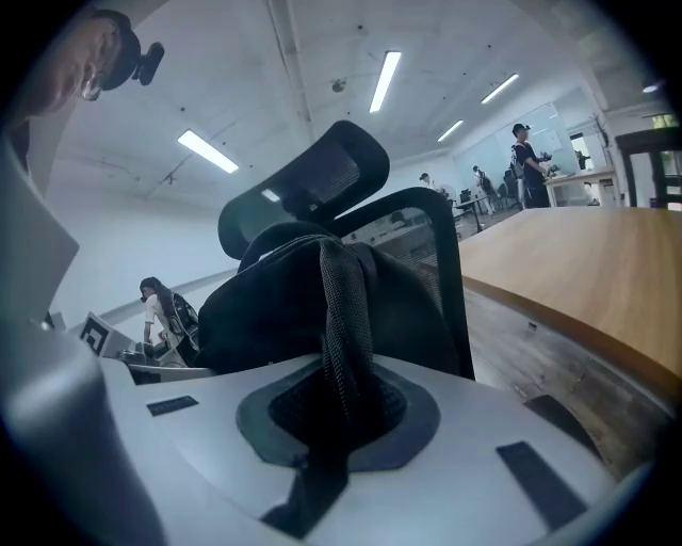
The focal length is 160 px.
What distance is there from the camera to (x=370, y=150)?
217mm

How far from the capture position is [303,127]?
262.6 cm

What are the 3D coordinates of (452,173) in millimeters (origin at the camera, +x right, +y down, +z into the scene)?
(4467, -4052, 5161)

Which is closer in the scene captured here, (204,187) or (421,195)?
(421,195)

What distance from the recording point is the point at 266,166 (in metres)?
3.418

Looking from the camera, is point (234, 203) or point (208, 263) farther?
point (208, 263)

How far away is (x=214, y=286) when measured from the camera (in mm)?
2983

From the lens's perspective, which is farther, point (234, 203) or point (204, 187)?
point (204, 187)

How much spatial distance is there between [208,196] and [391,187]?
575.1 cm

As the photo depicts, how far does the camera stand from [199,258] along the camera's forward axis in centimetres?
279.1

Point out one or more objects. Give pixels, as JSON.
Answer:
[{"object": "bag", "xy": [287, 310]}, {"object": "mesh strap", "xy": [342, 310]}]

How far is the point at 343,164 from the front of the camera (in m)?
0.252

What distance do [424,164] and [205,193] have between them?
7185 millimetres

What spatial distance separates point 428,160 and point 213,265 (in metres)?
7.852

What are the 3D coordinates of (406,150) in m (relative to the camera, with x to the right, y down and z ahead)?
(2.393, -4.541, 4.905)

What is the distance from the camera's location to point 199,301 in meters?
2.458

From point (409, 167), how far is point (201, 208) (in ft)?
22.385

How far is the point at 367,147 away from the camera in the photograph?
21.6 cm
